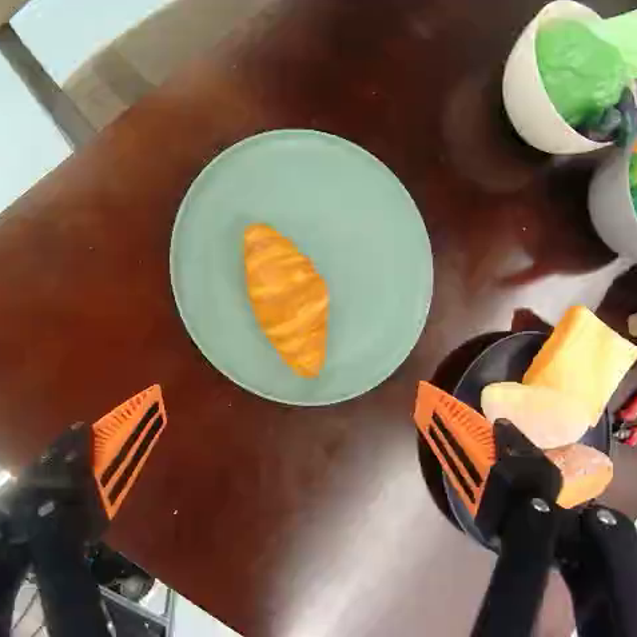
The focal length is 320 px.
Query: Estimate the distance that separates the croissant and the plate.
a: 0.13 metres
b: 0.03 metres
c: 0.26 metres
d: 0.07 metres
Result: a
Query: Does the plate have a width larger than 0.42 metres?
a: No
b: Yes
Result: a
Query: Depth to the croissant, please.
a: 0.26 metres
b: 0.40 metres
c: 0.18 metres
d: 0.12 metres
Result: a
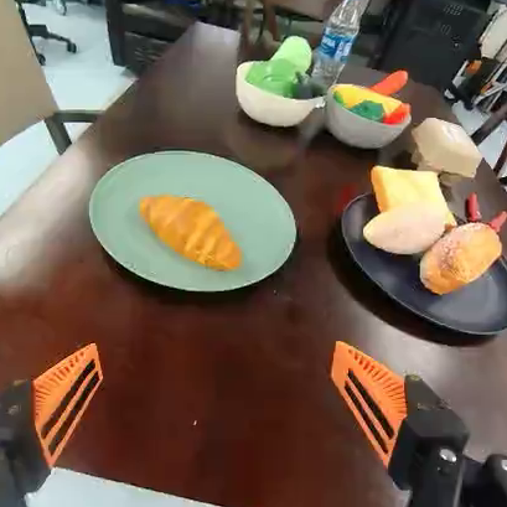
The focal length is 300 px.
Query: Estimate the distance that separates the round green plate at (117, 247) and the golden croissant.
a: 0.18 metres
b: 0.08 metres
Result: b
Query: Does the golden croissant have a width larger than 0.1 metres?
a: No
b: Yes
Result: a
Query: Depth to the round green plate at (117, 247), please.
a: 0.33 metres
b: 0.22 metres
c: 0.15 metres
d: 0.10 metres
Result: a
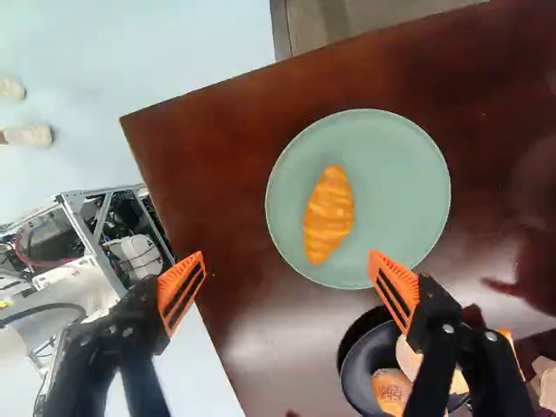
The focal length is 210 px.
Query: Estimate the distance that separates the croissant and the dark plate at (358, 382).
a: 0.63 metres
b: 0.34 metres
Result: b
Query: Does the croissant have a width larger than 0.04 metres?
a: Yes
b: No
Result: a
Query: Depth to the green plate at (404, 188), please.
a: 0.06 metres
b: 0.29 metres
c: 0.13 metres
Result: b
